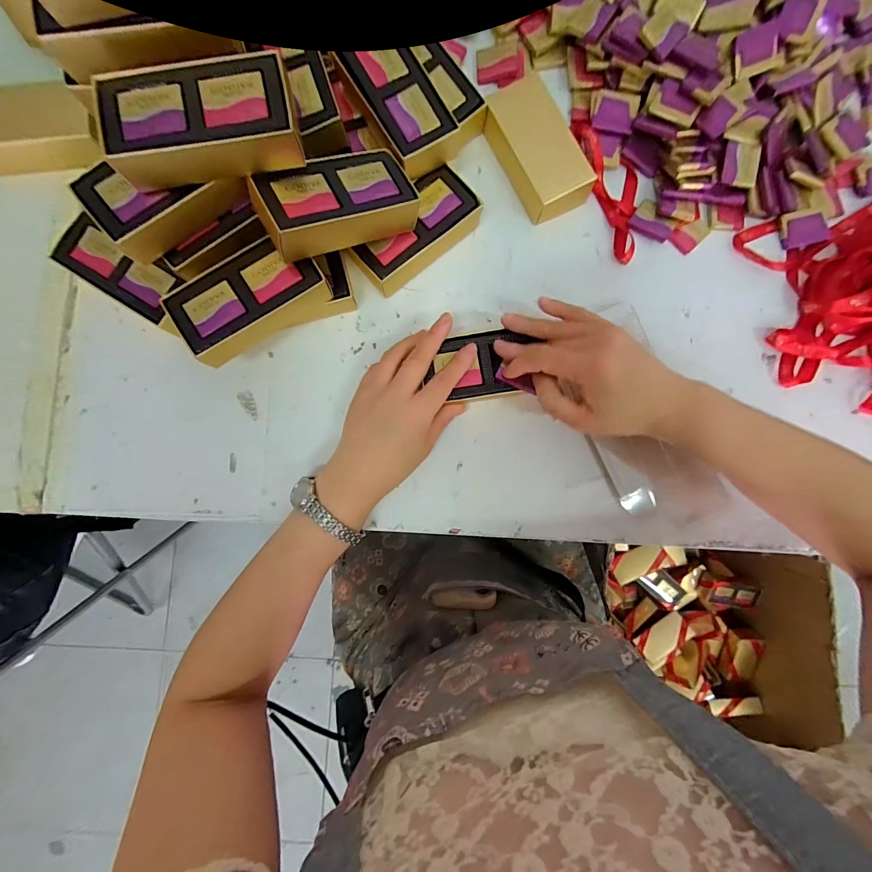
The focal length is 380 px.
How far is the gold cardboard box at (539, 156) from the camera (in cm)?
34.6
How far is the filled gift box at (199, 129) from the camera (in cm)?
24.5
